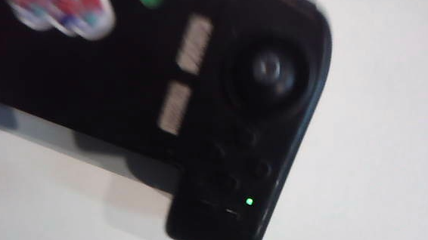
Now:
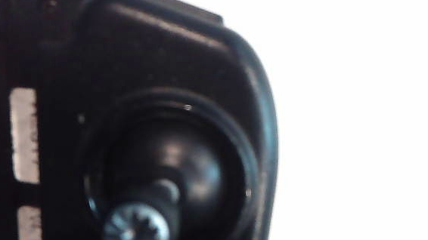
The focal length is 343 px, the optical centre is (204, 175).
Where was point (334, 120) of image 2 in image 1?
[353, 68]
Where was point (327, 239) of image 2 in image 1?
[333, 151]
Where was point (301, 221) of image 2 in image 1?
[318, 135]
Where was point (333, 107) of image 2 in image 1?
[355, 59]
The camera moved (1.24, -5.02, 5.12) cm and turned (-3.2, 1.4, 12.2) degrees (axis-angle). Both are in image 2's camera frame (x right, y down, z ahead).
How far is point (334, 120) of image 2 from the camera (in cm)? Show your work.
In image 1: (353, 68)
Lens distortion: small
Without the rotation = (353, 68) rotated by (3.2, -1.4, -12.2) degrees = (318, 19)
Shift in y = 19 − 120 = -101 px
Pixels from centre = 19 − 175 = -156 px
Depth = (focal length × move down − pixels from centre × move ahead) ÷ shift = (343 × (-5.02) − (-156) × 5.12) ÷ (-101) = (-1721.86 − (-798.72)) ÷ (-101) = -923.14 ÷ (-101) = 9.1 cm
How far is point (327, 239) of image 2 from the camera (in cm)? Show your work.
In image 1: (333, 151)
Lens distortion: small
Without the rotation = (333, 151) rotated by (3.2, -1.4, -12.2) degrees = (315, 106)
Shift in y = 106 − 239 = -133 px
Pixels from centre = 106 − 175 = -69 px
Depth = (focal length × move down − pixels from centre × move ahead) ÷ shift = (343 × (-5.02) − (-69) × 5.12) ÷ (-133) = (-1721.86 − (-353.28)) ÷ (-133) = -1368.58 ÷ (-133) = 10.3 cm
